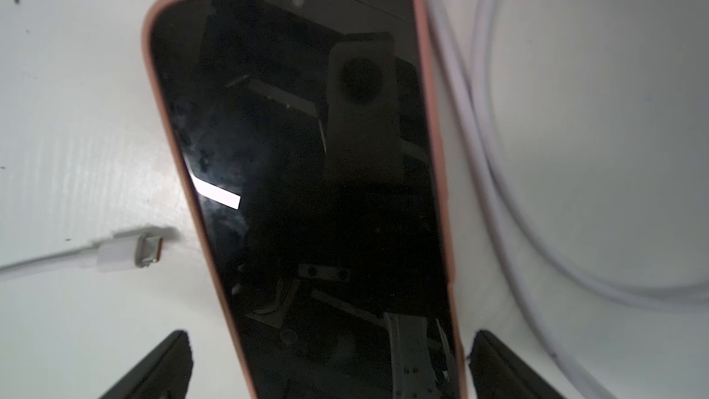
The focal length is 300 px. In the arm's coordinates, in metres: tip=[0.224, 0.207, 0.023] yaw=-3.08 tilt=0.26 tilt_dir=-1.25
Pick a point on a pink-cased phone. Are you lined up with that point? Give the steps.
Pink-cased phone: pixel (306, 188)
Where the gripper would land: (332, 338)
Gap right in the picture ≈ -0.008 m
Gap up in the picture ≈ 0.048 m
Picture right, in the arm's axes = (cos(yaw), sin(yaw)) = (cos(-3.08), sin(-3.08)) = (-0.998, -0.062)
Picture up, in the arm's axes = (-sin(yaw), cos(yaw)) = (0.062, -0.998)
Move = gap right * picture right + gap up * picture up = -0.008 * (-0.998, -0.062) + 0.048 * (0.062, -0.998) = (0.011, -0.047) m
Target = tip + move = (0.224, 0.207) + (0.011, -0.047) = (0.235, 0.160) m
Length of the move = sqrt(0.011^2 + (-0.047)^2) = 0.048 m
Lined up (within 0.02 m)? 0.048 >= 0.02, so no
